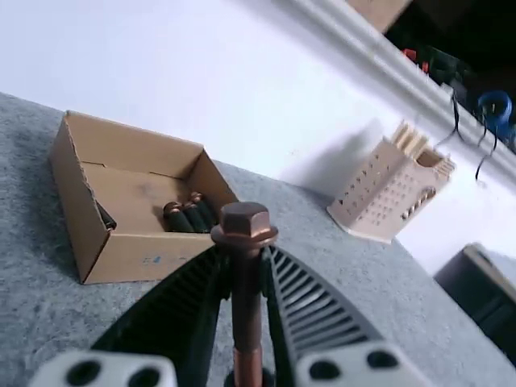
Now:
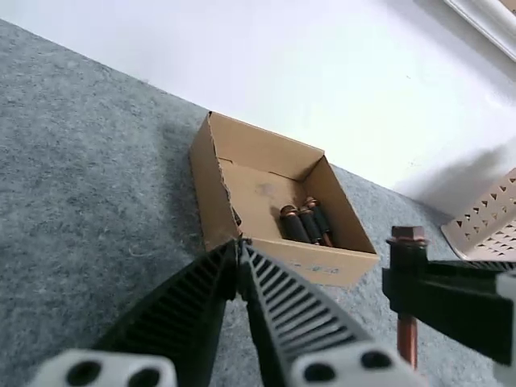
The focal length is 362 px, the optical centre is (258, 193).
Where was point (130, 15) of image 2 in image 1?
out of view
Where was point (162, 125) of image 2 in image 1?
[12, 132]
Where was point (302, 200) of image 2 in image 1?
[187, 196]
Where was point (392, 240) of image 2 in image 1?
moved
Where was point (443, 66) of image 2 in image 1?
[303, 58]
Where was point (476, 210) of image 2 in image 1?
[353, 188]
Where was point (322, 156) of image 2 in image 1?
[201, 151]
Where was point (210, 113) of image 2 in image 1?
[67, 112]
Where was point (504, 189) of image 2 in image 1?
[371, 165]
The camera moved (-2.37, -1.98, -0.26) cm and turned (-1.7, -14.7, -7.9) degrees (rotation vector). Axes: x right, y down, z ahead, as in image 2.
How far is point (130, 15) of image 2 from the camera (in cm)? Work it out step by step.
Same point in image 1: out of view, so can't triangulate
Depth by eye ≈ 37.5 cm
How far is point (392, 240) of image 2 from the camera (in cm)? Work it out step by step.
Same point in image 1: it moved, so can't triangulate
Depth by eye ≈ 18.3 cm
